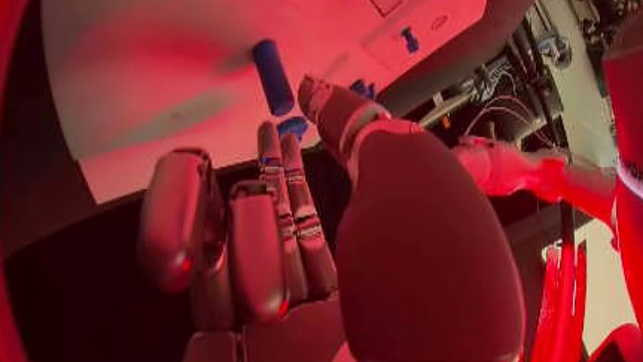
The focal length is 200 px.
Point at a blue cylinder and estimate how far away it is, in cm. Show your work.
Location: (267, 55)
Edge pixels: (261, 40), (285, 114)
Size in pixels = sqrt((285 - 261)^2 + (114 - 40)^2) = 78 px
Actual size: about 4.5 cm
Depth = focal length * actual size / size in pixels = 200 * 4.5 / 78 = 11.5 cm
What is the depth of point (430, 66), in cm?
34.4
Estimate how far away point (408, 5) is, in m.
0.147
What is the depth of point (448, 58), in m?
0.351
